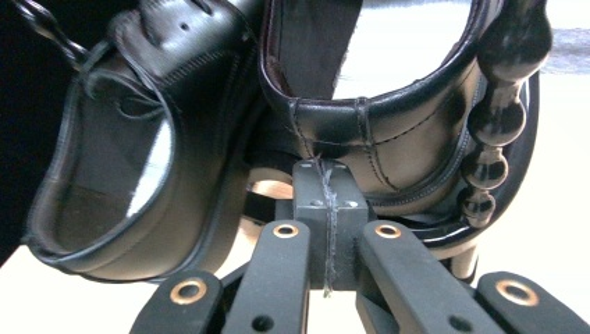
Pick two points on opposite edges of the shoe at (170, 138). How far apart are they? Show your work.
Physical span ≈ 10.9 cm
Edge pixels: (64, 114), (243, 156)
Span in the image = sqrt((243 - 64)^2 + (156 - 114)^2) = 184 px
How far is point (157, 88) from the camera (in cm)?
14.3
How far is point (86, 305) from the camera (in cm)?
34.2
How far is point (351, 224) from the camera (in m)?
0.081
